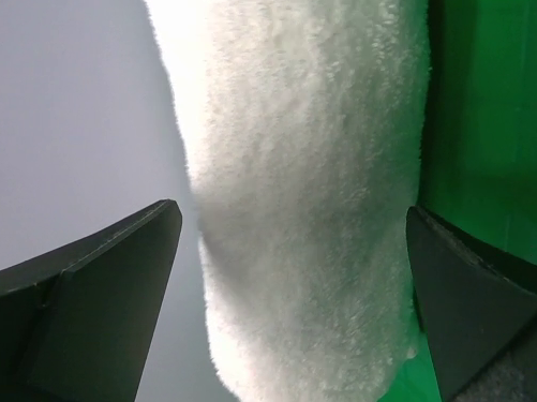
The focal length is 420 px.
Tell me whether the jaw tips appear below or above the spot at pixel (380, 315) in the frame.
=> above
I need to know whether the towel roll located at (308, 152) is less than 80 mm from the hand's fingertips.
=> yes
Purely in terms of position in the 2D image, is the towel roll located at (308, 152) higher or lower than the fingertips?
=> higher
